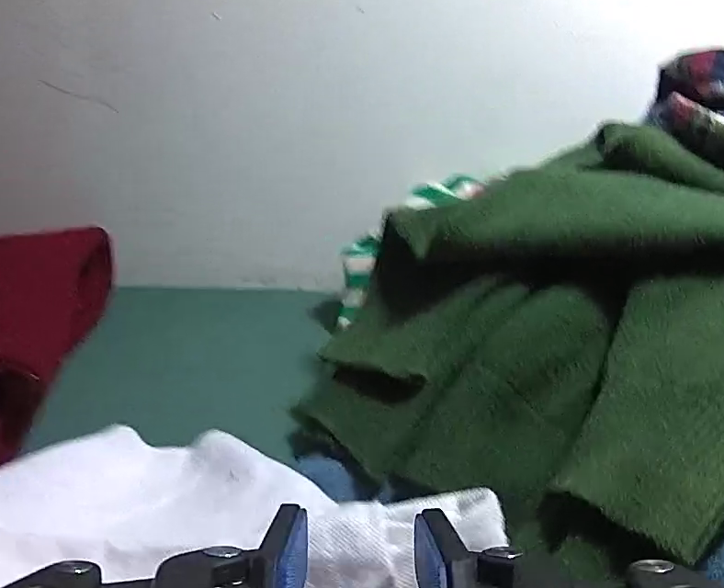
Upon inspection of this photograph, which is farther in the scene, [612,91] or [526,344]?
[612,91]

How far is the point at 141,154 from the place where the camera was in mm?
421

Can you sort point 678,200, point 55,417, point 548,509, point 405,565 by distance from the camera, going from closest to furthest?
1. point 405,565
2. point 548,509
3. point 678,200
4. point 55,417

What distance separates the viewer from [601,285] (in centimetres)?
25.3

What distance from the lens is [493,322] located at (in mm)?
257

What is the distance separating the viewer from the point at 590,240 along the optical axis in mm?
248

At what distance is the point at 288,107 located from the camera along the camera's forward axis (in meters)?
0.415

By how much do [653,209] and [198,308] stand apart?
0.913 feet

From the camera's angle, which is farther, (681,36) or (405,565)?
(681,36)

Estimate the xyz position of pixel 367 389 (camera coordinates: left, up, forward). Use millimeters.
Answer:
(-2, -38, 276)

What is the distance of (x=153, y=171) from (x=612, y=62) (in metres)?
0.304

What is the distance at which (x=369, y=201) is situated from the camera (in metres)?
0.439

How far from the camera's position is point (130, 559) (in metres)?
0.189

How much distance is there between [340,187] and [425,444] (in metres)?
0.234

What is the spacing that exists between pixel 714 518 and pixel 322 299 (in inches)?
12.12

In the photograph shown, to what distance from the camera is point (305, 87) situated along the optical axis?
0.411 m

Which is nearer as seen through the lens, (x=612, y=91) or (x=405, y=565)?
(x=405, y=565)

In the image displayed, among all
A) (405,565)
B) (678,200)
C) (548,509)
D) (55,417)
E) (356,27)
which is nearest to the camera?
(405,565)

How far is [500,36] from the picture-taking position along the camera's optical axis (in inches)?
15.84

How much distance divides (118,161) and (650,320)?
1.104 feet

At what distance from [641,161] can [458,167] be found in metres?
0.162

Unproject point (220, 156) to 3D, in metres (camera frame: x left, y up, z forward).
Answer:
(0.090, 0.088, 0.424)

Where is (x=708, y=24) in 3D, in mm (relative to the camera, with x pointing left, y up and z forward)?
(-231, 187, 396)
